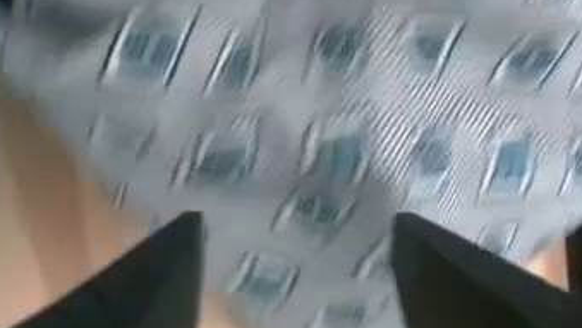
<question>How far is the cloth at pixel column 345, row 48 from where the picture was taken? I need it in centimeters. Just the number.</question>
<answer>14.8</answer>
<question>For this image, determine the depth of pixel column 24, row 315. I need it in centimeters. Just the number.</question>
<answer>19.4</answer>
<question>Is pixel column 333, row 78 nearer to the point the photo was taken from than pixel column 160, row 244? True or false?</question>
<answer>false</answer>
<question>From the camera's point of view, which is nearer: pixel column 512, row 292 or pixel column 242, row 200?</question>
<answer>pixel column 512, row 292</answer>
